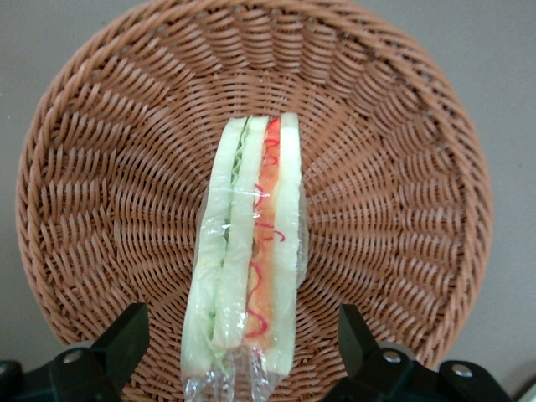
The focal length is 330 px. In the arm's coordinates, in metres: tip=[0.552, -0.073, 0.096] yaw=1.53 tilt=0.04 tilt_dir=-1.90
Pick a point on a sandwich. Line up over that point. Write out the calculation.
Sandwich: pixel (247, 252)
Where the gripper would land: (246, 309)
Gap right in the picture ≈ 0.002 m
Gap up in the picture ≈ 0.031 m
Picture right, in the arm's axes = (cos(yaw), sin(yaw)) = (cos(1.53), sin(1.53)) = (0.041, 0.999)
Picture up, in the arm's axes = (-sin(yaw), cos(yaw)) = (-0.999, 0.041)
Move = gap right · picture right + gap up · picture up = 0.002 · (0.041, 0.999) + 0.031 · (-0.999, 0.041) = (-0.031, 0.003) m
New position = tip + move = (0.552, -0.073) + (-0.031, 0.003) = (0.521, -0.070) m
Length of the move = √((-0.031)² + 0.003²) = 0.031 m
Lined up before moving (within 0.02 m)? 0.031 ≥ 0.02, so no
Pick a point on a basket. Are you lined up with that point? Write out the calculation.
Basket: pixel (394, 150)
Where the gripper would land: (246, 309)
Gap right in the picture ≈ 0.095 m
Gap up in the picture ≈ 0.080 m
Picture right, in the arm's axes = (cos(yaw), sin(yaw)) = (cos(1.53), sin(1.53)) = (0.041, 0.999)
Picture up, in the arm's axes = (-sin(yaw), cos(yaw)) = (-0.999, 0.041)
Move = gap right · picture right + gap up · picture up = 0.095 · (0.041, 0.999) + 0.080 · (-0.999, 0.041) = (-0.076, 0.098) m
New position = tip + move = (0.552, -0.073) + (-0.076, 0.098) = (0.476, 0.025) m
Length of the move = √((-0.076)² + 0.098²) = 0.124 m
Lined up (within 0.02 m)? 0.124 ≥ 0.02, so no
